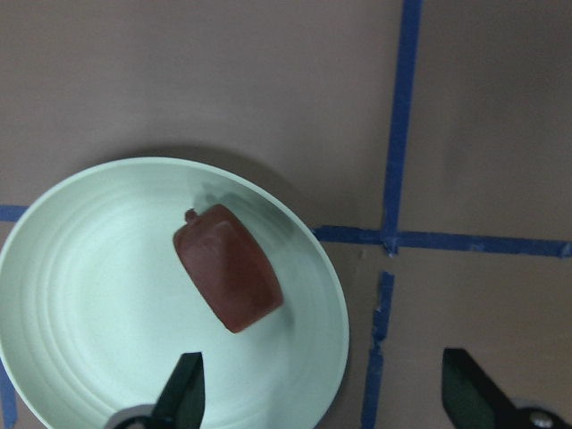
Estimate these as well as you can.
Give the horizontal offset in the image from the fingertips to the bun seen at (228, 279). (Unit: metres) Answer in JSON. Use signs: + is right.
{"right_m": -0.043}
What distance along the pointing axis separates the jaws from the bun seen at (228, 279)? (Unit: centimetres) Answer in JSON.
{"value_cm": 4.7}
